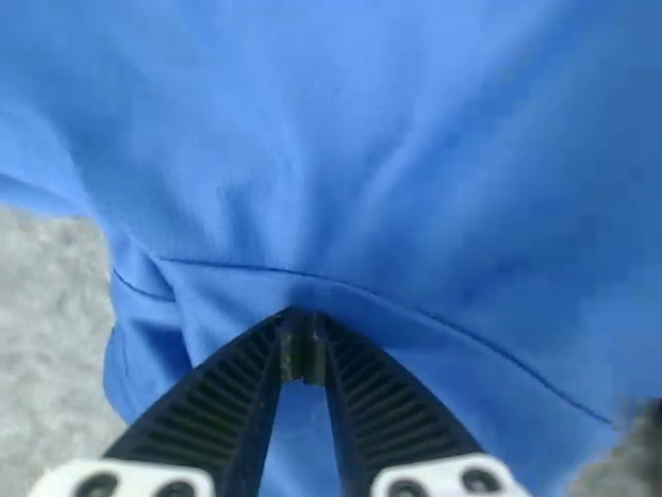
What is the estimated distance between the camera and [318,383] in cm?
12.1

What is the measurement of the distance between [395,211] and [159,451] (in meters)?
0.076

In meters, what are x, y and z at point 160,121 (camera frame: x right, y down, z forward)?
(-0.044, -0.031, 0.114)

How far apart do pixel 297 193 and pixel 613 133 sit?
8.0 cm

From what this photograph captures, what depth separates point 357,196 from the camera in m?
0.121

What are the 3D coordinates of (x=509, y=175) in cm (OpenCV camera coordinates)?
(4.3, -1.9, 11.9)

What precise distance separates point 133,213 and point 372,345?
69mm

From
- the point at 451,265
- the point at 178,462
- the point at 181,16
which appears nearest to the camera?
the point at 178,462

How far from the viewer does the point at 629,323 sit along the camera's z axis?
0.434 feet

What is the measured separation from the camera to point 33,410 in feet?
0.506

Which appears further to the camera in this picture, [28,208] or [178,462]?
[28,208]

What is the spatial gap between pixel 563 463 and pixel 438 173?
0.101 m

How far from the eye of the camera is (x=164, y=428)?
0.087 meters

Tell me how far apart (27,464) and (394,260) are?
149mm

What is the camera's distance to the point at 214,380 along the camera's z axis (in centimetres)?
10.1

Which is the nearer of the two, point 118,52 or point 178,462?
point 178,462

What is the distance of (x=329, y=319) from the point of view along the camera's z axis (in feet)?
0.422

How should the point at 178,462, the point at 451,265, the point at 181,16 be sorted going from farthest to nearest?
the point at 451,265
the point at 181,16
the point at 178,462

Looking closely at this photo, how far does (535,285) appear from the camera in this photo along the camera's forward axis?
13.0cm

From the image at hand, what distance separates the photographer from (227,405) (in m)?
0.095

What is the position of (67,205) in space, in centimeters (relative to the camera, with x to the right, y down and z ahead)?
(-7.2, -1.1, 12.3)

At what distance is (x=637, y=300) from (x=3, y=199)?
176mm
